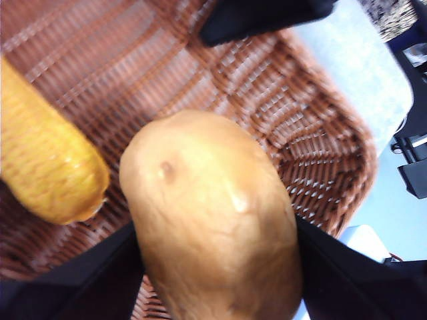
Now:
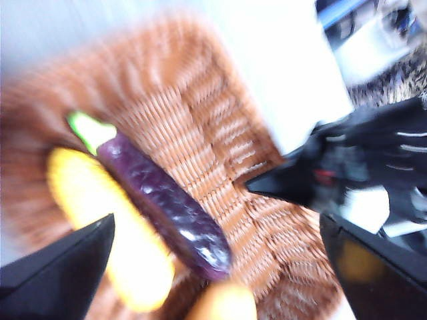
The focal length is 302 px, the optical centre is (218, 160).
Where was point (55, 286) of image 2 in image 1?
on the gripper
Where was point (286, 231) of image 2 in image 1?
[277, 107]
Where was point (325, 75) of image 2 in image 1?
out of view
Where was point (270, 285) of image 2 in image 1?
on the gripper
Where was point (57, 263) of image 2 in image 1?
on the gripper
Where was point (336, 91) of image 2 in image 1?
out of view
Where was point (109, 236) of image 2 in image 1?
on the gripper
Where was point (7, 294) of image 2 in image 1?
on the gripper
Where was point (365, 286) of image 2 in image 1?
on the gripper
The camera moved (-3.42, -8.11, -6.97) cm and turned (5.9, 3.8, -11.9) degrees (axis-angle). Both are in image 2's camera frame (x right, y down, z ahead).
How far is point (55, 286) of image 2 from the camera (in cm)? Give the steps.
Same point in image 1: it moves with the camera, so can't triangulate
Depth by eye ~ 8.2 cm
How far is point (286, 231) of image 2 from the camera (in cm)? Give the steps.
Same point in image 1: (277, 107)
Lens distortion: small
With the camera's turn undone = (277, 107) rotated by (-5.9, -3.8, 11.9) degrees = (262, 150)
Parallax in y = 150 - 231 = -81 px
Pixels from centre = 150 - 160 = -10 px
Depth = (focal length * move down - pixels from centre * move ahead) / parallax = (302 * (-8.11) - (-10) * (-6.97)) / (-81) = (-2449.22 - 69.7) / (-81) = -2518.92 / (-81) = 31.1 cm
